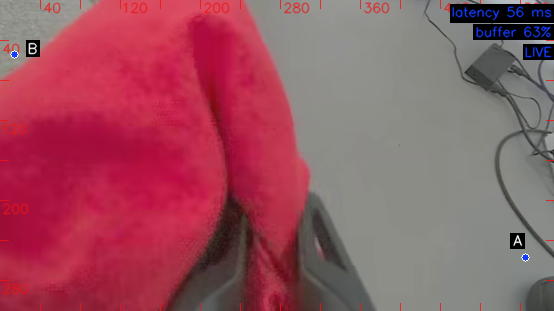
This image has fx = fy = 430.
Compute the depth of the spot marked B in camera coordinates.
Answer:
Close to 19.8 centimetres.
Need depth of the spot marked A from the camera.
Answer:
It's about 54.3 centimetres away.
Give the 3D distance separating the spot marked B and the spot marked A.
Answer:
I'd say 58.0 centimetres.
